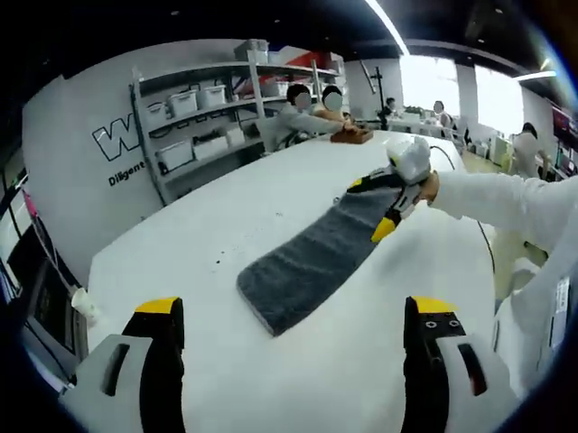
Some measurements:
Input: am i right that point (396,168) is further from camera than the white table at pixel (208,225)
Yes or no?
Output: no
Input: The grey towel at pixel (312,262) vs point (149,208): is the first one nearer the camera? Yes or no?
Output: yes
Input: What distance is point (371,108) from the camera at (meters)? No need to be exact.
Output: 4.75 m
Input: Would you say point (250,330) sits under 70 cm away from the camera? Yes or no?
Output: yes
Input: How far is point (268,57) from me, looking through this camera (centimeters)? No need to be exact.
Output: 213 cm
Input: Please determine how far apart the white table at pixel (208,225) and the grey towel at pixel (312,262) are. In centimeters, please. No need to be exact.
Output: 37 cm
